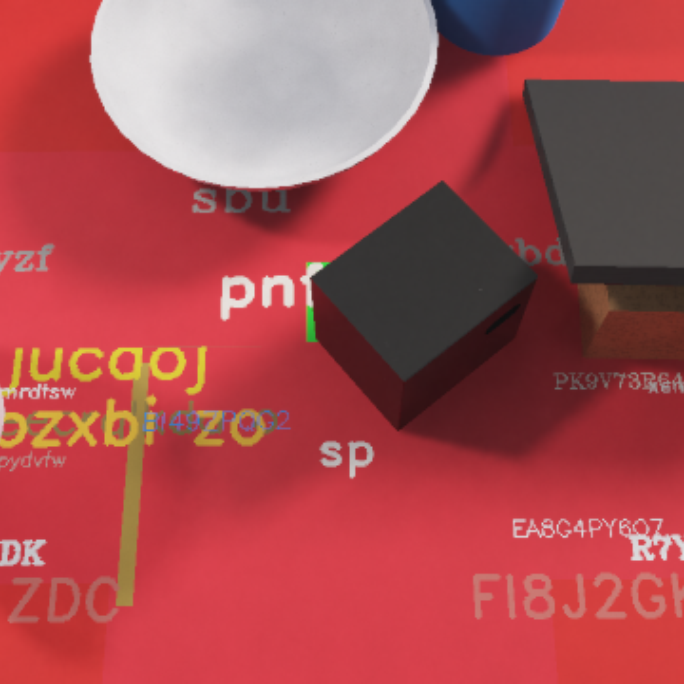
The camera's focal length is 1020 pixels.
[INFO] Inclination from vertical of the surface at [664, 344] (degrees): 0
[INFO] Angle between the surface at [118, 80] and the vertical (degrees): 30
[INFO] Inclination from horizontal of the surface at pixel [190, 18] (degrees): 42
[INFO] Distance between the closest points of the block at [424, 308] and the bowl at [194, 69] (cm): 3.5
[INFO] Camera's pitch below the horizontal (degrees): 67
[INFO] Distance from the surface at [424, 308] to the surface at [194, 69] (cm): 19.2
